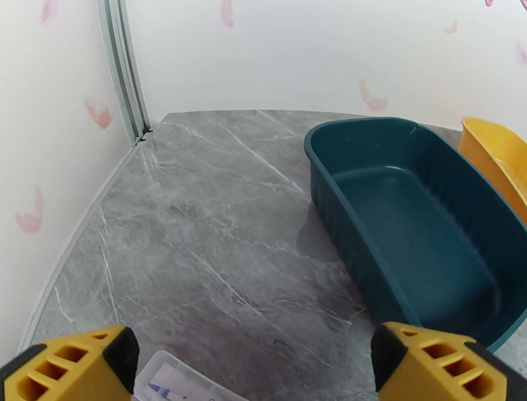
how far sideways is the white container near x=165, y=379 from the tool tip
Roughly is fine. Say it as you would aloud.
Left six centimetres.
